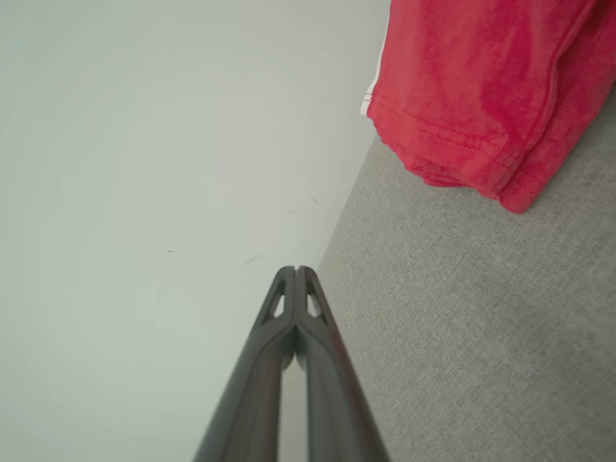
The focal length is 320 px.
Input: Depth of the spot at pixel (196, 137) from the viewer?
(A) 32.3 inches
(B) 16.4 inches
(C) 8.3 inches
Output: B
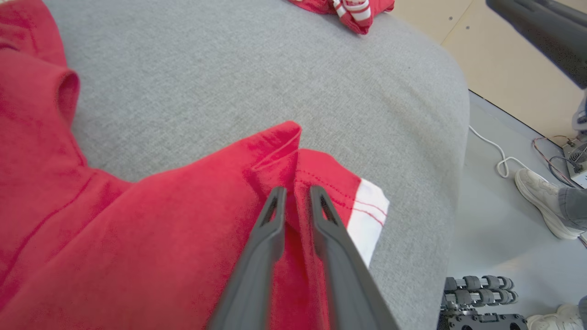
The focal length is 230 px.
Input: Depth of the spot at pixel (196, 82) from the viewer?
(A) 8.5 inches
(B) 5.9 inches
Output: B
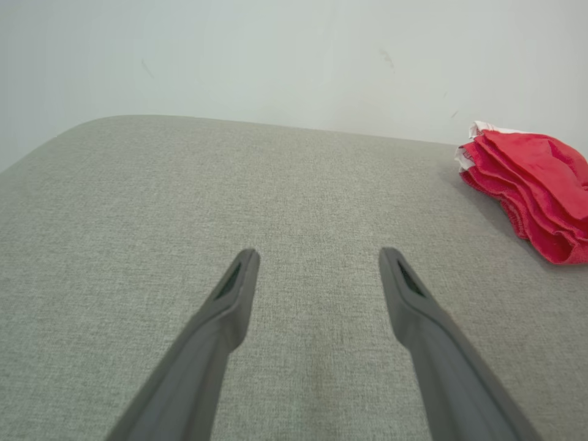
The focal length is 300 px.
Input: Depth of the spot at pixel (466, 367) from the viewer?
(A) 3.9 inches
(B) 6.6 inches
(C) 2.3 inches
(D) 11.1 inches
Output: C
